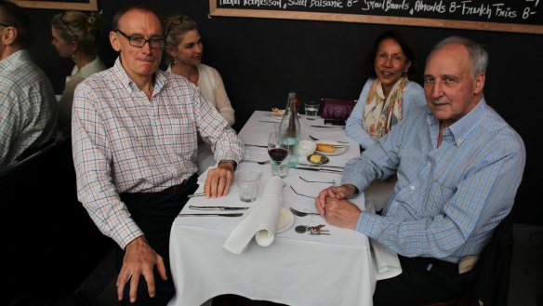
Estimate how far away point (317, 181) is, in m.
1.591
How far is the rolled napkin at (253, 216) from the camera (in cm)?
114.6
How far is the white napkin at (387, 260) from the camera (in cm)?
132.4
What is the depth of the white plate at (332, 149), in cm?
195.8
